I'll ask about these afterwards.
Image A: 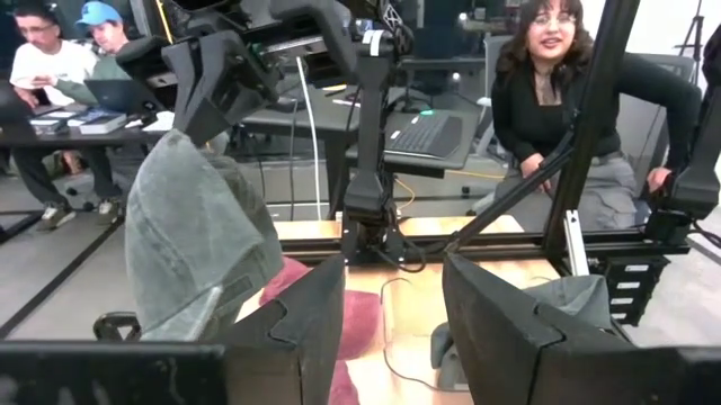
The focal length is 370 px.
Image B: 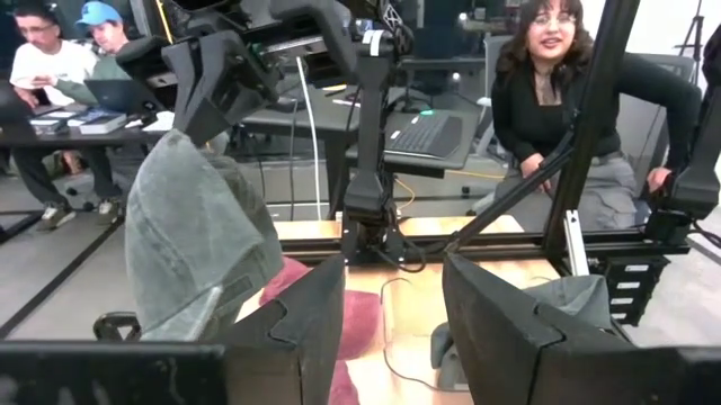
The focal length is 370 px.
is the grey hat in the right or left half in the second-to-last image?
Left
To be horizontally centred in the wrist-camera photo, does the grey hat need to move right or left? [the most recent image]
Right
